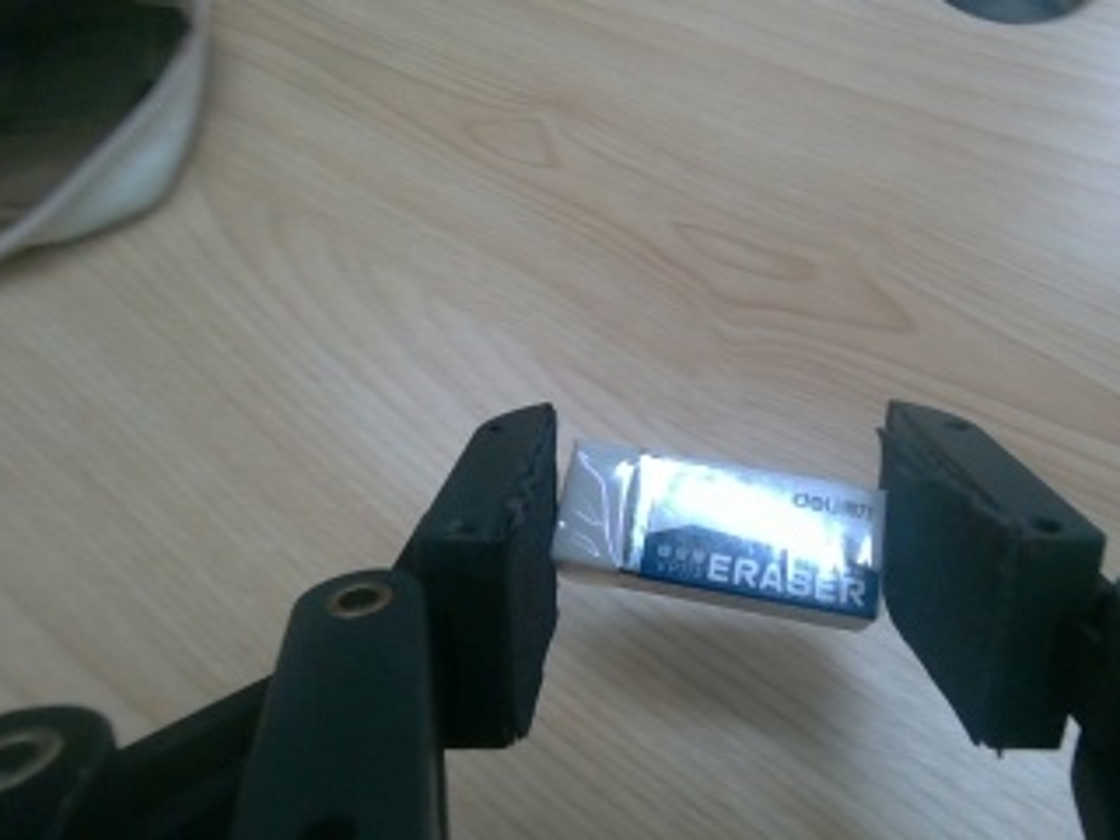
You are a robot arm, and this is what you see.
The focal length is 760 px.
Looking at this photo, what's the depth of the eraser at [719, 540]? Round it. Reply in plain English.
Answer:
The eraser at [719, 540] lies at roughly 8cm from the camera.
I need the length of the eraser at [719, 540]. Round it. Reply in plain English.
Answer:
The overall length of the eraser at [719, 540] works out to 4cm.
